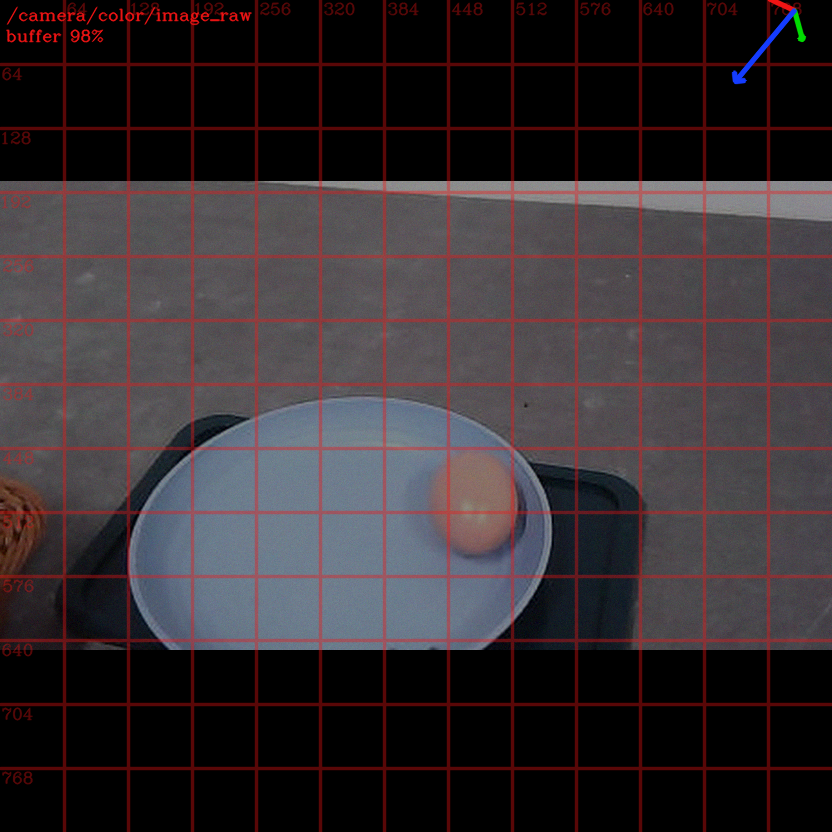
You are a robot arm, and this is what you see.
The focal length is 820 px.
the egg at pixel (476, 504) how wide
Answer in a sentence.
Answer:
It's about 4.2cm across.
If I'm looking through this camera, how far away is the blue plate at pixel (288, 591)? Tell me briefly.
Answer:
Approximately 39.2cm.
